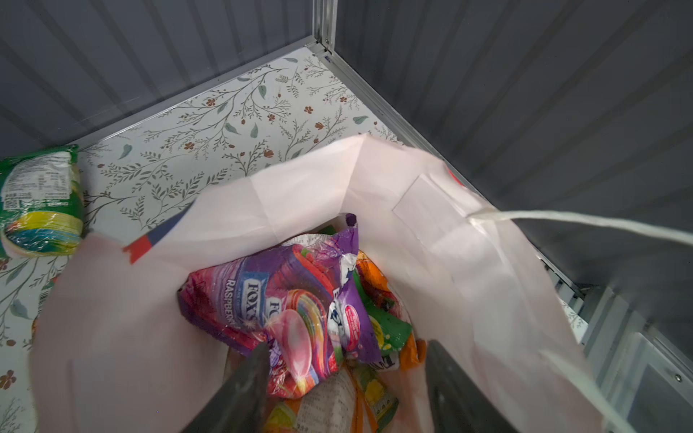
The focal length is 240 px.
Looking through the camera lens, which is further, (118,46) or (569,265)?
(569,265)

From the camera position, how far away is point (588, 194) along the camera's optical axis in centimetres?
34.8

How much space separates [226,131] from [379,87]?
334mm

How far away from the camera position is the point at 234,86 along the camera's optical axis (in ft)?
1.490

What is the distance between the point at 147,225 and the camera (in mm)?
344

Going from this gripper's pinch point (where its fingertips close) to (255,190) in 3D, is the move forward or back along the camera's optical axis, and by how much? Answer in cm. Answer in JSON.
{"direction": "forward", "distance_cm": 2.3}

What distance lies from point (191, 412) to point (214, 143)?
37.1 centimetres

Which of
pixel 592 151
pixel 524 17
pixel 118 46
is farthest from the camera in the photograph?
pixel 118 46

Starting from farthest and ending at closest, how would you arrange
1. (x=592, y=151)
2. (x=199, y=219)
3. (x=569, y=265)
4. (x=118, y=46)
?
(x=569, y=265), (x=118, y=46), (x=592, y=151), (x=199, y=219)

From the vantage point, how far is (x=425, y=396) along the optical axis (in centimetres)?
18.4

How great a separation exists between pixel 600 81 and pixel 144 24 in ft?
1.979

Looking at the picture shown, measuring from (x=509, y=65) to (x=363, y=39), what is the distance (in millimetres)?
294

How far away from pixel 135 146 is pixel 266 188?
1.336 ft

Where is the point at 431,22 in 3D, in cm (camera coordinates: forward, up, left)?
(38.2, 28.5, -13.4)

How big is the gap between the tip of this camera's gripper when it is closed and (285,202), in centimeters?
7.5

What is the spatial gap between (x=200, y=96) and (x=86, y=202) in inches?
9.13

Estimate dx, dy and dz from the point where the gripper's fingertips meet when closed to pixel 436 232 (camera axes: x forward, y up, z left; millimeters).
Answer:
(33, 42, -47)

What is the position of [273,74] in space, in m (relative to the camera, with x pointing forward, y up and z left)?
(0.478, 0.261, 0.143)

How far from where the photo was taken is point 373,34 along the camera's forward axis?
479 mm

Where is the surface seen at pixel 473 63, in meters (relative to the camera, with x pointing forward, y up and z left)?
(0.367, 0.217, -0.192)

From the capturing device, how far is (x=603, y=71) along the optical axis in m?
0.272

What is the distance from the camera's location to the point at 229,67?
1.597 ft

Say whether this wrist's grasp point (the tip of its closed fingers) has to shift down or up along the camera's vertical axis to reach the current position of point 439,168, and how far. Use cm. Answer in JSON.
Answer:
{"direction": "up", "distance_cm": 7.1}

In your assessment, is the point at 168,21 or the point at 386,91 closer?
the point at 168,21

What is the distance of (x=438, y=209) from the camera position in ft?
0.398

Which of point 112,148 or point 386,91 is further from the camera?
point 386,91

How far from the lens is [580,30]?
0.879ft
